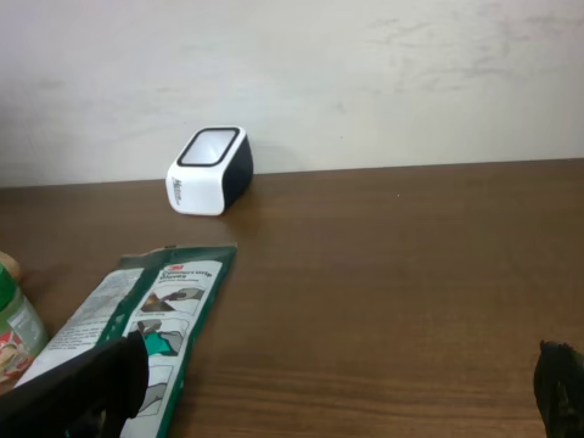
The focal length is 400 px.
Q1. How far forward until the jaws are level with the packet, in centimetres? Digits only.
A1. 22.8

Q2. What is the lateral distance, with direction, from the gripper tips to the packet, in centimetres? Digits only. Count right as positive.
A2. -16.7

